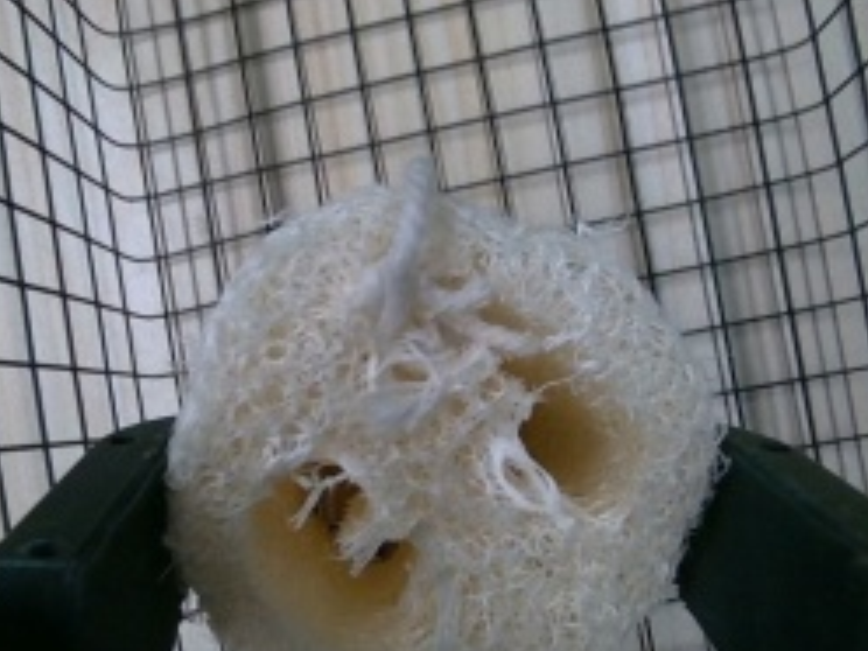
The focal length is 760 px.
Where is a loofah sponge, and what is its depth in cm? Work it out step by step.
Pixel: (449, 432)
Edge pixels: (196, 358), (671, 574)
Apparent span = √((671 - 196)² + (574 - 358)²) = 522 px
True span ≈ 5.6 cm
Depth = focal length × true span / apparent span = 760 × 5.6 / 522 = 8.2 cm
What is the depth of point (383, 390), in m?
0.08
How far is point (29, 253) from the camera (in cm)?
17.6
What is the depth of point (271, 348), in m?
0.08
